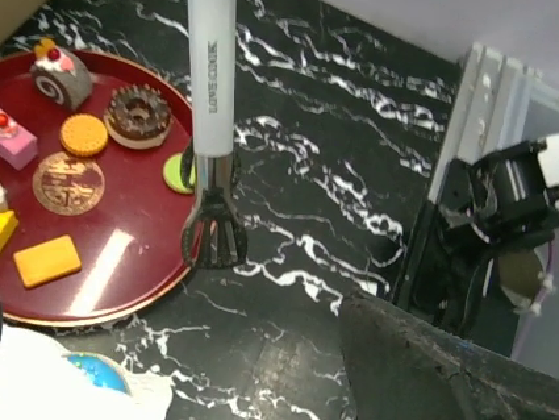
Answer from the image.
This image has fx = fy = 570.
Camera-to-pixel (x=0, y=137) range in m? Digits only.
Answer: 0.507
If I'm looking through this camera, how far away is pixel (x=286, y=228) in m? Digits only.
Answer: 0.607
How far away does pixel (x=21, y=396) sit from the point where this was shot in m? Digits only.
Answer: 0.227
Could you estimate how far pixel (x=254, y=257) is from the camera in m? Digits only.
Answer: 0.581
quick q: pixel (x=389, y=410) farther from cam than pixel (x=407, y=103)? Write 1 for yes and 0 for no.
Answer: 0
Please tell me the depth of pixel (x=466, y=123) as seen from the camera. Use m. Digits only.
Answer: 0.745
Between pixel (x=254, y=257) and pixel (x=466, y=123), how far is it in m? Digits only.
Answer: 0.335
